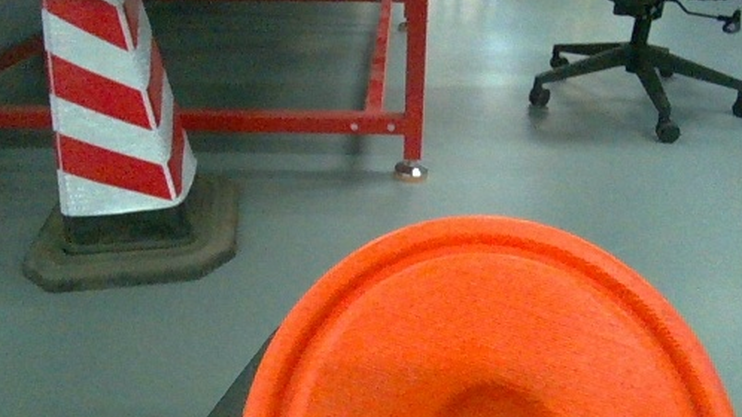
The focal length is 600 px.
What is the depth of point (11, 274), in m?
1.053
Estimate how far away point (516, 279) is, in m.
0.064
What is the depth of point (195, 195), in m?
1.232
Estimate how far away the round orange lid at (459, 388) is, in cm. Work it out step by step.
Physical span ≈ 5.0 cm
Endpoints: (252, 388), (721, 388)
Span in pixels = 721 - 252 = 469 px
Depth = focal length × physical span / span in pixels = 600 × 5.0 / 469 = 6.4 cm
